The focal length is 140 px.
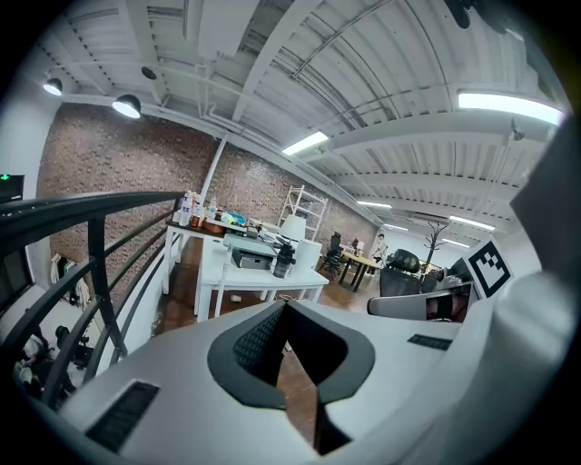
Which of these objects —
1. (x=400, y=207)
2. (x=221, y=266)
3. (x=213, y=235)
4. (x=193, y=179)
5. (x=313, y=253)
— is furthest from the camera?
(x=400, y=207)

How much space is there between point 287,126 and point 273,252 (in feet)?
10.00

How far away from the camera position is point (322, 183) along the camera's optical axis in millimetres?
4701

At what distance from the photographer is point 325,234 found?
5.12 m

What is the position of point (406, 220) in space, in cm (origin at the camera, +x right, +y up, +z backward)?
(484.0, 40.2, -463.4)

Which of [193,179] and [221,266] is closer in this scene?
[221,266]

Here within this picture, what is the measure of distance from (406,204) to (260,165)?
16.600 ft

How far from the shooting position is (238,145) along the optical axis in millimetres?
2987

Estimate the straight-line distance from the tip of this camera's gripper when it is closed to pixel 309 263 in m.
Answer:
0.81

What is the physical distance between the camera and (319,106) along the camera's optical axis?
5.996ft

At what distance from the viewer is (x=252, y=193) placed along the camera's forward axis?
3.55 meters

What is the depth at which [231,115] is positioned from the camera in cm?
248.0

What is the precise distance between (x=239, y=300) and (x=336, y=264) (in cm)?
297.4

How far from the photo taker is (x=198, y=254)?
209.8 cm

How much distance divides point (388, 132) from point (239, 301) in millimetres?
3071

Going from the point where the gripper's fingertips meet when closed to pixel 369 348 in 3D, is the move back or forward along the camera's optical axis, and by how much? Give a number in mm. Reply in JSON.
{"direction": "back", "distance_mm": 69}

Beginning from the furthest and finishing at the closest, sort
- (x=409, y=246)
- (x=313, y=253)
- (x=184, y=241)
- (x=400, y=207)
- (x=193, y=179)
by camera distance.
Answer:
(x=409, y=246), (x=400, y=207), (x=193, y=179), (x=184, y=241), (x=313, y=253)

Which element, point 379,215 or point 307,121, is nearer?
point 307,121

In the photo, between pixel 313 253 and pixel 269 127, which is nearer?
pixel 313 253

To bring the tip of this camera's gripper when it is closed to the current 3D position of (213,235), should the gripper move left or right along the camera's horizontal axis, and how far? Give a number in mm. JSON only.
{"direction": "left", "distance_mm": 654}

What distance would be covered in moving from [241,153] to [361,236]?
17.901 ft

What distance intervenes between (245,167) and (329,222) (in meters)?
3.46

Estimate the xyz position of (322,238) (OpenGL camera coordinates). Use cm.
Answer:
(128.3, -31.8, -507.2)

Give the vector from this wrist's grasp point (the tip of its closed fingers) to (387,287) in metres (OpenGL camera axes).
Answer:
(0.795, -0.417, -0.821)

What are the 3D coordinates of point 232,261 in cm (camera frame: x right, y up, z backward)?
(-31.6, -17.6, -73.5)

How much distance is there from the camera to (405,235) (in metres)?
4.88

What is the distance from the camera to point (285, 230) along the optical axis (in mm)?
1035
